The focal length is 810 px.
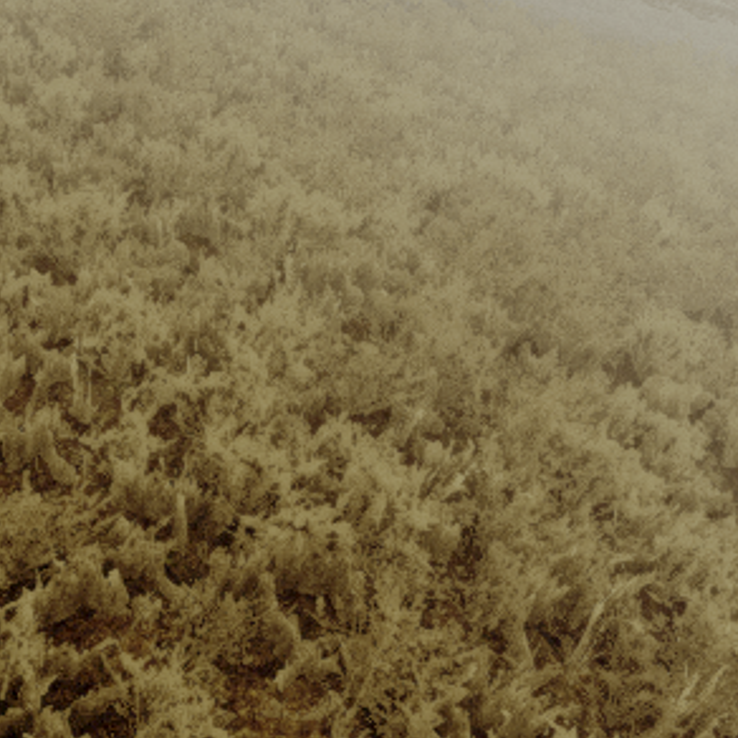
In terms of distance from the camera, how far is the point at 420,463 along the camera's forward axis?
5.19m

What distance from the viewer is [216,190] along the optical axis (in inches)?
236

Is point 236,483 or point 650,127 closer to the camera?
point 236,483

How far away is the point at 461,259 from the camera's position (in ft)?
20.6

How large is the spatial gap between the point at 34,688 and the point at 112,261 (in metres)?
2.70

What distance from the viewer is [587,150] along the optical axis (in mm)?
9175

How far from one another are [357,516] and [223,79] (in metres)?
5.11

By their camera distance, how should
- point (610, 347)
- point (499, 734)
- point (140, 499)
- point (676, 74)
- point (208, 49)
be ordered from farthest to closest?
1. point (676, 74)
2. point (208, 49)
3. point (610, 347)
4. point (140, 499)
5. point (499, 734)

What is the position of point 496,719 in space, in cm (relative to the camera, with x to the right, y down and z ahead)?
(54, 152, 401)

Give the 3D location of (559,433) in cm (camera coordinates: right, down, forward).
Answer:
(111, 34, 511)

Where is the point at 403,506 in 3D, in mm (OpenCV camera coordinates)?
(140, 639, 4156)

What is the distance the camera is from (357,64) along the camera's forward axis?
8.68 meters

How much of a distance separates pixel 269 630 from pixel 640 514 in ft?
7.06

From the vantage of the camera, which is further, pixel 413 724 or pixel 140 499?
pixel 140 499

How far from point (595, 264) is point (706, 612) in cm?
284

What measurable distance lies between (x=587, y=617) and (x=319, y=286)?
274 centimetres

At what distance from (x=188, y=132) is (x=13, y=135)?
1.64m

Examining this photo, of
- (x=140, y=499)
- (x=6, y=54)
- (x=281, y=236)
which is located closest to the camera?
(x=140, y=499)

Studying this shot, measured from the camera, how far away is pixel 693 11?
49.9ft

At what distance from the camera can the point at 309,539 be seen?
4.24m

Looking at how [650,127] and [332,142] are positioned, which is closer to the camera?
[332,142]

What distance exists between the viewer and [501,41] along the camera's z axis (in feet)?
37.1

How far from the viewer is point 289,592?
423cm
